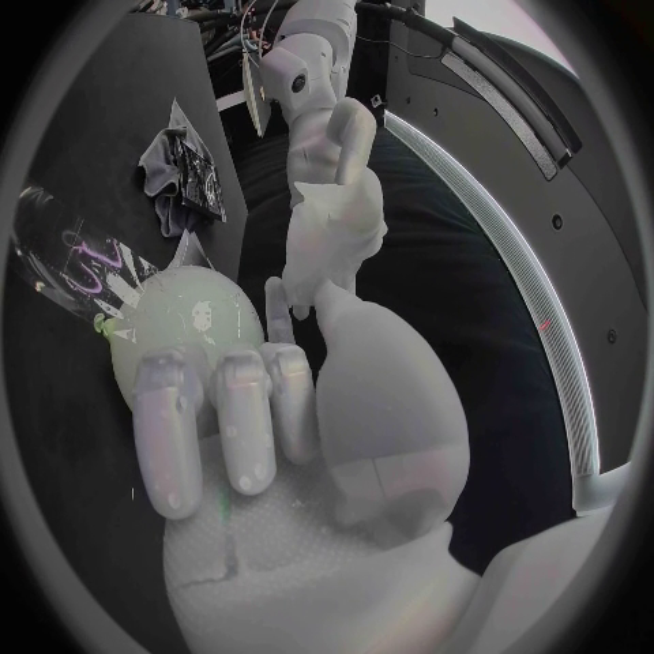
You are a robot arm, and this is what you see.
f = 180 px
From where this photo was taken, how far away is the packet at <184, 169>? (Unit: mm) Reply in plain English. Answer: Approximately 219 mm.
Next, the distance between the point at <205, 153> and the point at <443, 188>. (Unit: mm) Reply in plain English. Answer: ~1844 mm
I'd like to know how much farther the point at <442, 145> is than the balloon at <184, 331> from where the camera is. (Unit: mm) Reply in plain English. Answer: Approximately 1080 mm.
